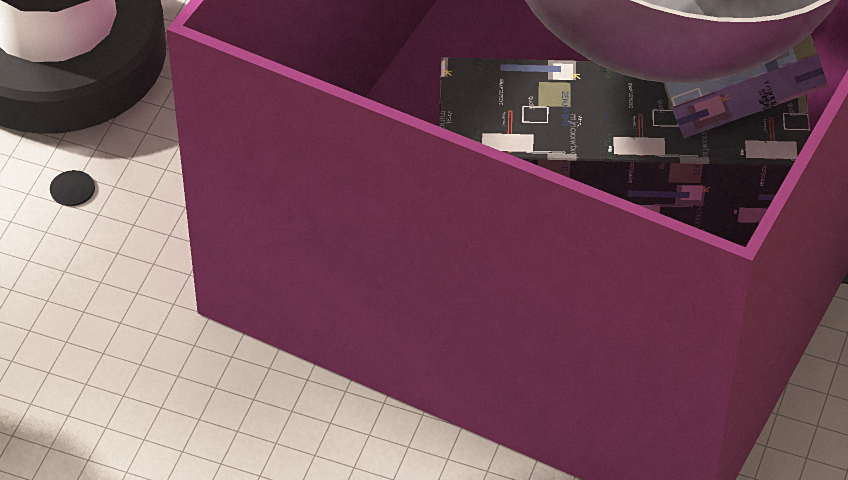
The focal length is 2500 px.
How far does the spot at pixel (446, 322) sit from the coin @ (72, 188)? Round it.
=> 0.3 m
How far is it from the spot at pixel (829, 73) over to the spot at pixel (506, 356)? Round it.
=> 0.3 m
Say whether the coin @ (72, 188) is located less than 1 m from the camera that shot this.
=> No
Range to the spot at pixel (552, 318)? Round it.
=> 1.2 m
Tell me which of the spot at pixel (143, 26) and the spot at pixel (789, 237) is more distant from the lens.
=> The spot at pixel (143, 26)
